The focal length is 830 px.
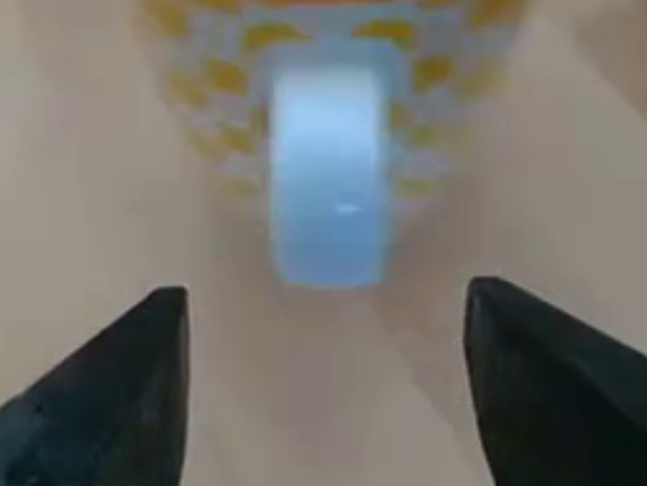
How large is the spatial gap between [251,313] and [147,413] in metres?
0.129

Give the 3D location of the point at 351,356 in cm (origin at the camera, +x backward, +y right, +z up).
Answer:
(-20.1, 0.6, -2.7)

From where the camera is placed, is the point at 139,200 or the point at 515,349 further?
the point at 139,200

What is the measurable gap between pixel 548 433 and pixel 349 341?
0.118 m

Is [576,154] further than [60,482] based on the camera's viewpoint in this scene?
Yes

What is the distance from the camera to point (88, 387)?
7.5 cm

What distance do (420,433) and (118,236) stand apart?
0.092 m

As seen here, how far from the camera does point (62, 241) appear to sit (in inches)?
8.52

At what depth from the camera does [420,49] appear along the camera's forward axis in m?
0.126

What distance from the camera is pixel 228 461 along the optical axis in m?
0.189

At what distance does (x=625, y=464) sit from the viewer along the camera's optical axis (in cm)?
7.4

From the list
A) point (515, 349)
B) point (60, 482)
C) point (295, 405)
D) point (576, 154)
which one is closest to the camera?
point (60, 482)

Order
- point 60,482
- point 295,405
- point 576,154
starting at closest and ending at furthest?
point 60,482, point 295,405, point 576,154

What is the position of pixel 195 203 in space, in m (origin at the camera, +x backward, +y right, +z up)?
(-0.222, -0.035, 0.011)

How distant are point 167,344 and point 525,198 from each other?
0.153 m

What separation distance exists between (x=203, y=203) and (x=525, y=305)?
5.24 inches

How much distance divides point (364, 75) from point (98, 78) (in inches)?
5.64

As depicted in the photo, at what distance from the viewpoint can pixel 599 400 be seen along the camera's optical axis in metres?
0.077

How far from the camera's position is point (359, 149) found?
11.6cm

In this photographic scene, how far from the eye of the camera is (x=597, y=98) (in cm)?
23.7

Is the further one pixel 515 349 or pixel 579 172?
pixel 579 172

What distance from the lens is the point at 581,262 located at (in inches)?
8.38

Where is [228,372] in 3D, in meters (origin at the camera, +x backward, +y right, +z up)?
(-0.200, -0.023, -0.031)
